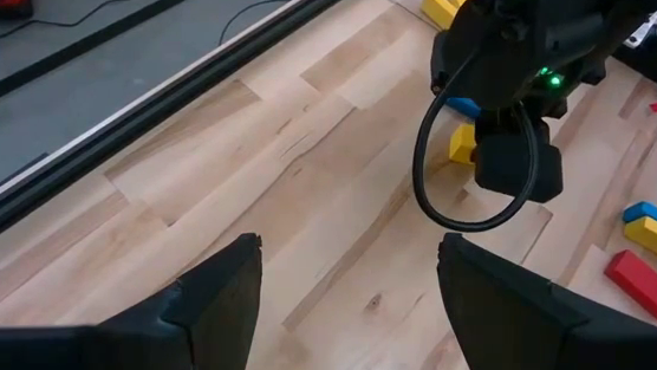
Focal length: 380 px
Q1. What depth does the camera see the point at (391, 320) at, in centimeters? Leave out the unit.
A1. 33.2

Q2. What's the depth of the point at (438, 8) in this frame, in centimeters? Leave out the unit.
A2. 49.1

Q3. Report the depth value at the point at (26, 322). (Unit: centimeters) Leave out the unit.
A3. 29.4

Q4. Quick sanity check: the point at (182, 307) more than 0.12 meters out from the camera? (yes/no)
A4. no

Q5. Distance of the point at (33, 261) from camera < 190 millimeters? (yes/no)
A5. no

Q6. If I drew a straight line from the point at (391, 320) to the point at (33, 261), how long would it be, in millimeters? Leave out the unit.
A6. 310

